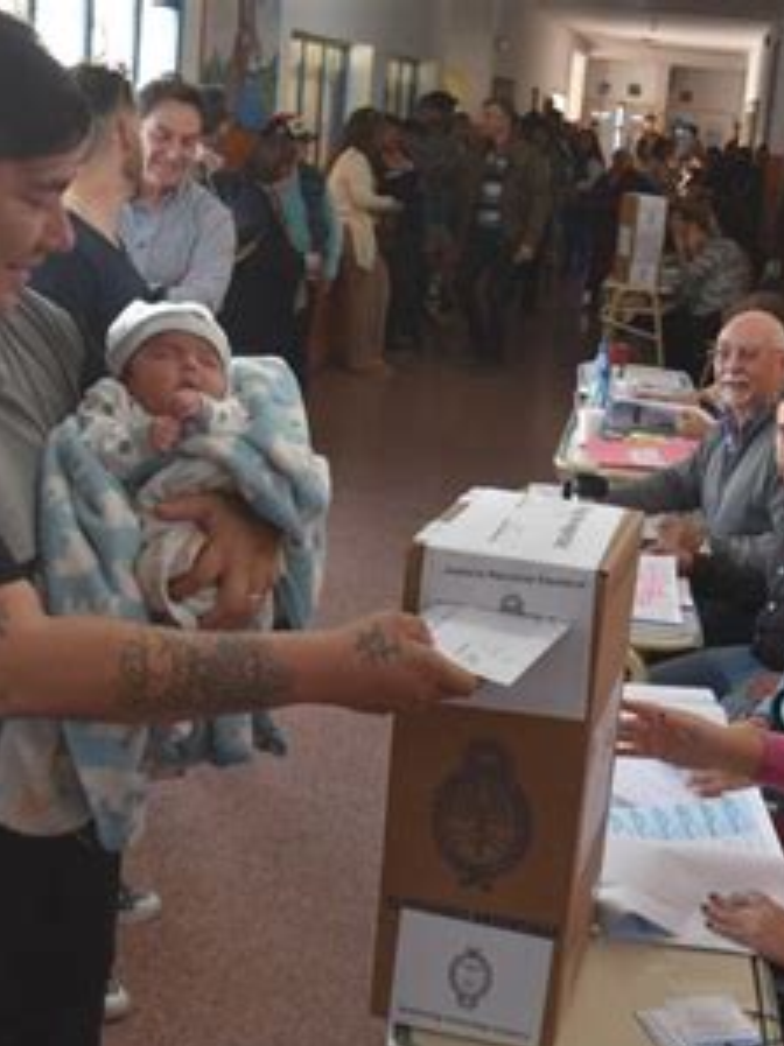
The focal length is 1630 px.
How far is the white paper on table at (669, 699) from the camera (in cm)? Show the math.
Opposite edges: (624, 686), (725, 710)
Physical size ≈ 14.9 cm
Size in the image = √((725 - 624)² + (710 - 686)²) = 104 px
Distance = focal length · physical size / size in the image = 1630 · 14.9 / 104 = 233.5 cm
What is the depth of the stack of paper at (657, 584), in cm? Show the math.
Opposite edges: (657, 554), (658, 624)
Physical size ≈ 13.8 cm
Size in the image = √((658 - 657)² + (624 - 554)²) = 70 px
Distance = focal length · physical size / size in the image = 1630 · 13.8 / 70 = 321.3 cm
